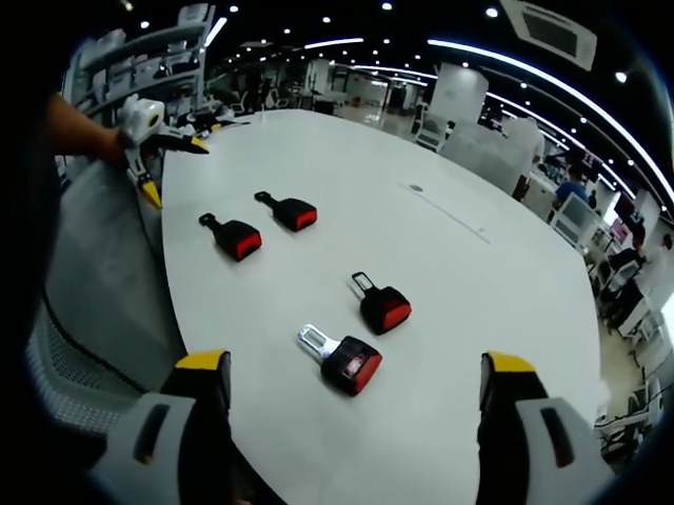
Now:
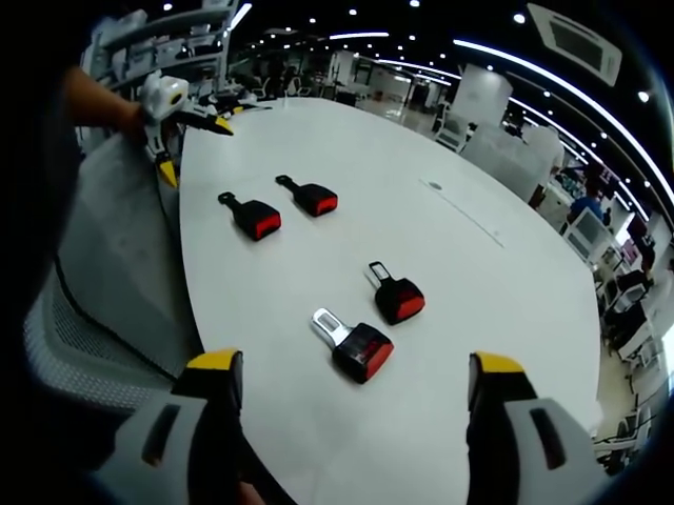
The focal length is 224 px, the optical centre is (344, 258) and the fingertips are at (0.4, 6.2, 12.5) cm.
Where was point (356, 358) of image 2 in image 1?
[344, 372]
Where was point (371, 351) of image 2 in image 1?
[359, 364]
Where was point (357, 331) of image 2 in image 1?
[344, 345]
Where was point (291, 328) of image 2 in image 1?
[278, 345]
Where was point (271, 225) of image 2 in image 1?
[251, 244]
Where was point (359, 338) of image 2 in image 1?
[346, 351]
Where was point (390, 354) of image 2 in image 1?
[378, 365]
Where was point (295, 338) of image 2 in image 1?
[282, 354]
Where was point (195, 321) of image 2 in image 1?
[183, 343]
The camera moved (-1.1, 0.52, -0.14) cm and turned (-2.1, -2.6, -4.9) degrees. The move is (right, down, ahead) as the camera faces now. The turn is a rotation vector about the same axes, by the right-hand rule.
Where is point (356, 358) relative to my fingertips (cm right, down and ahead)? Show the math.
Same point in image 1: (344, 372)
Lens distortion: too large to triangulate
Depth by eye ≈ 19.2 cm
Right of the camera ≈ 1.1 cm
Down from the camera ≈ 9.2 cm
From the fingertips = (right, down, depth) − fingertips = (1.1, 9.2, 19.2) − (0.4, 6.2, 12.5) = (0.7, 3.0, 6.7) cm
Between the fingers? no
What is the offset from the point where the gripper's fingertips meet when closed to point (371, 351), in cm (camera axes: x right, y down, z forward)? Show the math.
Same point in image 1: (359, 364)
Lens distortion: too large to triangulate
Depth by eye ≈ 19.7 cm
Right of the camera ≈ 2.5 cm
Down from the camera ≈ 8.8 cm
From the fingertips = (right, down, depth) − fingertips = (2.5, 8.8, 19.7) − (0.4, 6.2, 12.5) = (2.1, 2.6, 7.2) cm
Between the fingers? no
